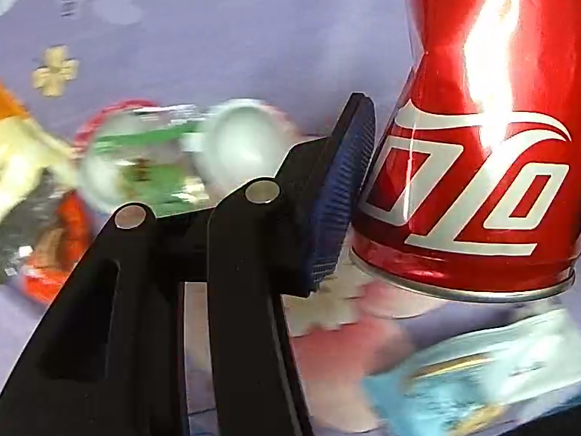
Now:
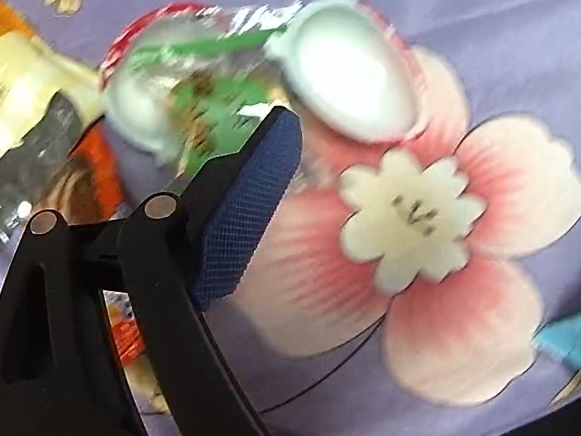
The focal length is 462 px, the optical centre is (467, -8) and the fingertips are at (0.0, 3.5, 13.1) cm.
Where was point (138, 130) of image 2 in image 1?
[102, 199]
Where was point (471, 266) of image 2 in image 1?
[360, 322]
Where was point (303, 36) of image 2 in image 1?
[219, 131]
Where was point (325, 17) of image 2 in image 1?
[237, 115]
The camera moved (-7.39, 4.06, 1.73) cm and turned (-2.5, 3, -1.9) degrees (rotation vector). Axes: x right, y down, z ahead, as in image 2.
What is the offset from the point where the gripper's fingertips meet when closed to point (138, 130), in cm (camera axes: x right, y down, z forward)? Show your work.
In image 1: (102, 199)
Lens distortion: too large to triangulate
Depth by eye ≈ 14.9 cm
Right of the camera ≈ -13.6 cm
Down from the camera ≈ 5.7 cm
From the fingertips = (right, down, depth) - fingertips = (-13.6, 5.7, 14.9) - (0.0, 3.5, 13.1) = (-13.6, 2.2, 1.8) cm
Would closing now pinch that exact spot? no
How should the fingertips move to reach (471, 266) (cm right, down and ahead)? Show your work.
In image 1: (360, 322)
Lens distortion: too large to triangulate
Depth by eye ≈ 17.7 cm
Right of the camera ≈ 0.2 cm
Down from the camera ≈ 12.0 cm
From the fingertips = (right, down, depth) - fingertips = (0.2, 12.0, 17.7) - (0.0, 3.5, 13.1) = (0.2, 8.5, 4.6) cm
Would closing now pinch that exact spot? no
